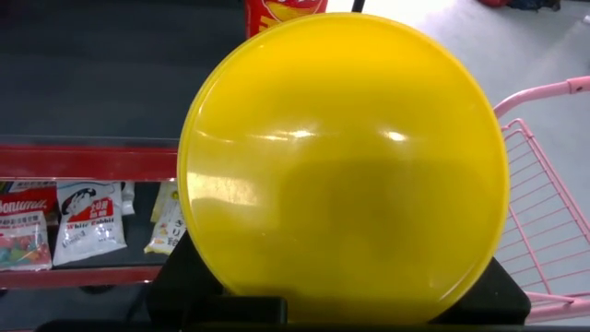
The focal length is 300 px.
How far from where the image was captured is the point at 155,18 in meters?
0.458

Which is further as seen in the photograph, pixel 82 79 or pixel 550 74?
pixel 550 74

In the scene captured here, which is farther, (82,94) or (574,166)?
(574,166)

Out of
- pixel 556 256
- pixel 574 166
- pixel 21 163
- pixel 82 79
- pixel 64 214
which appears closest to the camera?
pixel 21 163

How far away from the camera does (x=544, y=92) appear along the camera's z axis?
629 mm

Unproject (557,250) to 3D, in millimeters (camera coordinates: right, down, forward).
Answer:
(1271, 392, 1446)

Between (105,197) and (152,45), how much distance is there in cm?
41.0

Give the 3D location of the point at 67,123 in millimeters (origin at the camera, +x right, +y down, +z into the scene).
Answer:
(-241, -49, 320)

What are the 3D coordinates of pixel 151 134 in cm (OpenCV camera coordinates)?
(-15.2, -3.7, 32.3)

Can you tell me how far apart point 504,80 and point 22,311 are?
112.35 inches

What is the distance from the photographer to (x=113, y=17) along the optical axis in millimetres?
447

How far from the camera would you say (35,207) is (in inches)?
25.20

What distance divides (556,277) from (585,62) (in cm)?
209.4

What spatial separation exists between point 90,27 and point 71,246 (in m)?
0.458

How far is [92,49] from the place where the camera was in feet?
1.308

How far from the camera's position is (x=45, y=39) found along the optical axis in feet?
1.313

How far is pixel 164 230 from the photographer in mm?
669

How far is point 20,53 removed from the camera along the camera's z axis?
37.8cm

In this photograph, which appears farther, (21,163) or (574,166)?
(574,166)

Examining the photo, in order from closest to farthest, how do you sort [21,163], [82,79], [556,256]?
[21,163] < [82,79] < [556,256]

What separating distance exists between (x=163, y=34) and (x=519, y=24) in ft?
10.711

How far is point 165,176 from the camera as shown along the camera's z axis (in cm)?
32.2

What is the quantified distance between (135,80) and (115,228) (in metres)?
0.420
